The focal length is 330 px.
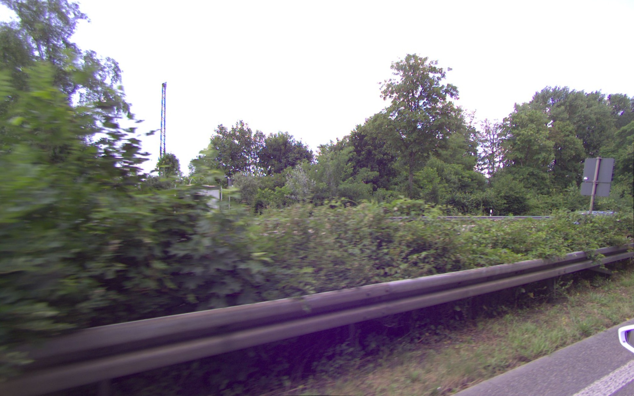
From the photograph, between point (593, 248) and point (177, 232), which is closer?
point (177, 232)

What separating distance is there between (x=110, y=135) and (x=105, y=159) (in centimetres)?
18

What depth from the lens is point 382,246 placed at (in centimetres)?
354

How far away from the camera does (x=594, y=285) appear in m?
5.94

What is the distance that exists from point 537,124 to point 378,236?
78519 mm

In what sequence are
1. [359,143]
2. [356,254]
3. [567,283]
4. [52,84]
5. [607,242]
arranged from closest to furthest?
1. [52,84]
2. [356,254]
3. [567,283]
4. [607,242]
5. [359,143]

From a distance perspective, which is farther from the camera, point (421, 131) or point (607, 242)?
point (421, 131)

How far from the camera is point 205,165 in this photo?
2864mm

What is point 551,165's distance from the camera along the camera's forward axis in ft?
246

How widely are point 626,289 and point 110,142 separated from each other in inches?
298

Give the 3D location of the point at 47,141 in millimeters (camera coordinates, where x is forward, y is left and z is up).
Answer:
(2275, 1902, 399)

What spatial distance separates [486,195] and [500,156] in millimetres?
38431

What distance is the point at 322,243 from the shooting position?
10.7 ft

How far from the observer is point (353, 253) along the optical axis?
3.09 meters

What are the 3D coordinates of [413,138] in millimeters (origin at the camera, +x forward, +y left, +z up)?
(26295, -7588, 4837)

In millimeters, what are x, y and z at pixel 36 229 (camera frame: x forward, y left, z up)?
(1658, 1445, -142)

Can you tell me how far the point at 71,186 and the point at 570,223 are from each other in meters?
8.24

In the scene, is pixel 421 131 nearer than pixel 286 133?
Yes

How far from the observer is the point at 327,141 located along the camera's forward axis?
1937 inches

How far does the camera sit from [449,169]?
4787 cm

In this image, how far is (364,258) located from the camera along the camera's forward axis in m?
3.22

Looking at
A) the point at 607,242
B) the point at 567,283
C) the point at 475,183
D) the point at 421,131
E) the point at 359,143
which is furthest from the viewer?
the point at 475,183

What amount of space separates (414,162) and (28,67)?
26488 millimetres
